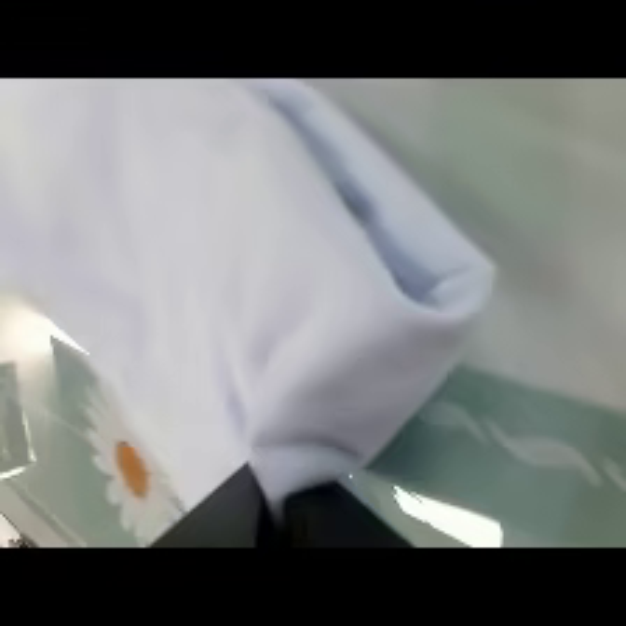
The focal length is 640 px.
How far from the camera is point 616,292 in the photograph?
15.0 cm

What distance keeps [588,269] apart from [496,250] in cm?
2.4

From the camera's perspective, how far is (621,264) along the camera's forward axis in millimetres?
147

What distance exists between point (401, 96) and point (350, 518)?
0.114m

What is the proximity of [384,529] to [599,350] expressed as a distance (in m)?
0.071

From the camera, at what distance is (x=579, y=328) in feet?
0.525

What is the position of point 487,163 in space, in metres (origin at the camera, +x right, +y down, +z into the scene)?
(0.055, -0.047, 0.164)

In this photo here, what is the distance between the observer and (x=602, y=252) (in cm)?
15.0

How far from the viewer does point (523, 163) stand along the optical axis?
0.515 feet

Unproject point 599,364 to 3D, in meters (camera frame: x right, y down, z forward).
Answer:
(0.081, 0.004, 0.159)

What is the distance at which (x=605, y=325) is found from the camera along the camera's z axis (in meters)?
0.155

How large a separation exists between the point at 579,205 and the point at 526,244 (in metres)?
0.016

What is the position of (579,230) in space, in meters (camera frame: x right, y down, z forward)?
(0.073, -0.028, 0.152)

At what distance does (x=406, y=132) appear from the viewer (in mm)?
179

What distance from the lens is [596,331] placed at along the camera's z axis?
0.157 meters

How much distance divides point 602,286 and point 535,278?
0.054 ft

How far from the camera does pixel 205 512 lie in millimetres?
146
